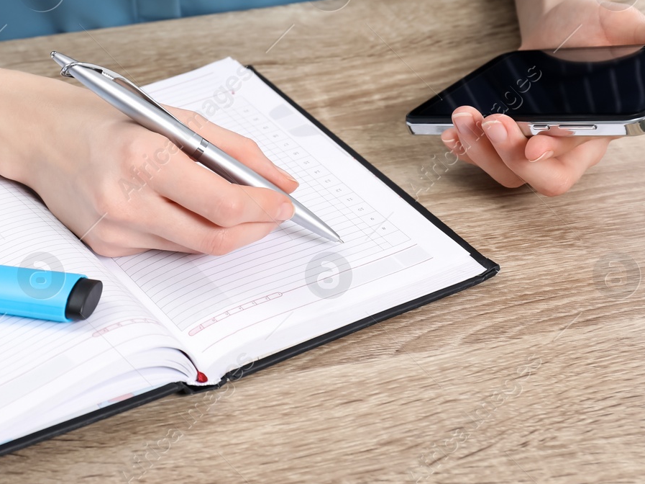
Prompt: Range to the smartphone seen at 588,89? A rough figure will do.
Response: The z-distance from the camera to the smartphone seen at 588,89 is 20 inches.

Prompt: Estimate depth: the silver ballpoint pen seen at 179,133. A rough figure will do.
Response: The estimated depth of the silver ballpoint pen seen at 179,133 from the camera is 19 inches.

Prompt: how far apart the notebook black cover seen at 103,412 and the smartphone seen at 588,89
A rough figure will do.
Response: Measured point to point, the notebook black cover seen at 103,412 and the smartphone seen at 588,89 are 10 inches apart.

